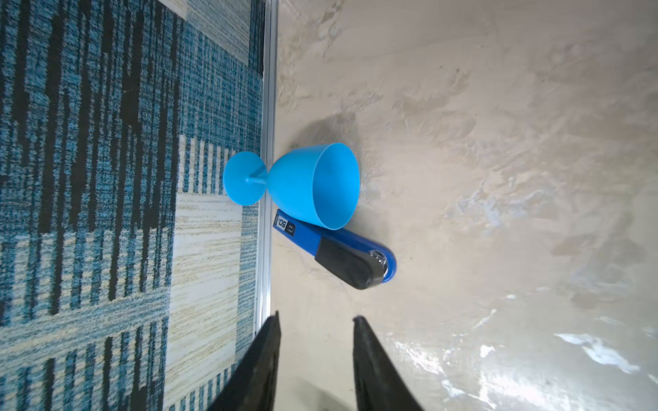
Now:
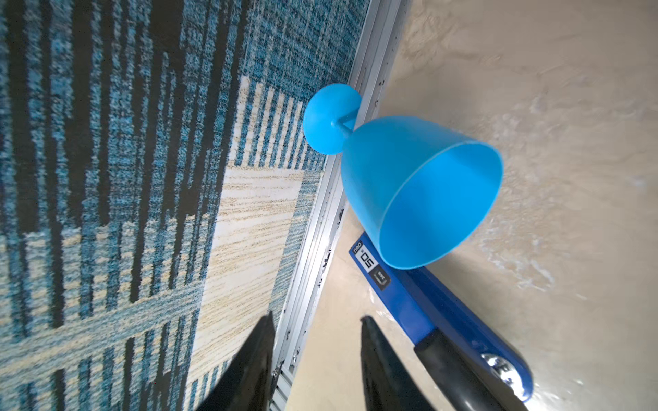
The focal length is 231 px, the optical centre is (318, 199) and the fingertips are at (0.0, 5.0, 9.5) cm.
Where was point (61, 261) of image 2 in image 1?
[61, 257]
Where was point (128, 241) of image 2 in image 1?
[107, 245]
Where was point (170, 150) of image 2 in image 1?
[135, 181]
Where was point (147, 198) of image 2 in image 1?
[121, 213]
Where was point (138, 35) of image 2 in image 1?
[113, 118]
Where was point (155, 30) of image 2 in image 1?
[122, 114]
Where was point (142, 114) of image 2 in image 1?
[116, 159]
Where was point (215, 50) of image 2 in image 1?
[159, 121]
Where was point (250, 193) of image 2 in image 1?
[199, 213]
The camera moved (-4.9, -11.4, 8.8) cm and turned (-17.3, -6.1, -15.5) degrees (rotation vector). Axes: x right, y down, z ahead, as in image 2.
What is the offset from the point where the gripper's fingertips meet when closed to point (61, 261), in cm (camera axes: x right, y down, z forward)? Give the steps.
Same point in image 1: (61, 257)
Lens distortion: small
With the camera's turn undone = (61, 257) rotated by (17.3, 6.1, 15.5) degrees = (111, 124)
Shift in y = 124 − 261 = -137 px
Pixels from centre = 124 − 199 = -75 px
Depth = (focal length × move down − pixels from centre × move ahead) / shift = (231 × (-11.4) − (-75) × 8.8) / (-137) = (-2633.4 − (-660)) / (-137) = -1973.4 / (-137) = 14.4 cm
Right of the camera ≈ -16.1 cm
Down from the camera ≈ 3.7 cm
From the fingertips = (right, down, depth) − fingertips = (-16.1, 3.7, 14.4) − (0.0, 5.0, 9.5) = (-16.1, -1.3, 4.9) cm
Between the fingers? no
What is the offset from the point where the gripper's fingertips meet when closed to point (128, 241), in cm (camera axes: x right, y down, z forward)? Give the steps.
Same point in image 1: (107, 245)
Lens distortion: small
With the camera's turn undone = (107, 245) rotated by (17.3, 6.1, 15.5) degrees = (149, 123)
Shift in y = 123 − 241 = -118 px
Pixels from centre = 123 − 199 = -76 px
Depth = (focal length × move down − pixels from centre × move ahead) / shift = (231 × (-11.4) − (-76) × 8.8) / (-118) = (-2633.4 − (-668.8)) / (-118) = -1964.6 / (-118) = 16.6 cm
Right of the camera ≈ -13.7 cm
Down from the camera ≈ 2.8 cm
From the fingertips = (right, down, depth) − fingertips = (-13.7, 2.8, 16.6) − (0.0, 5.0, 9.5) = (-13.7, -2.2, 7.1) cm
Between the fingers? no
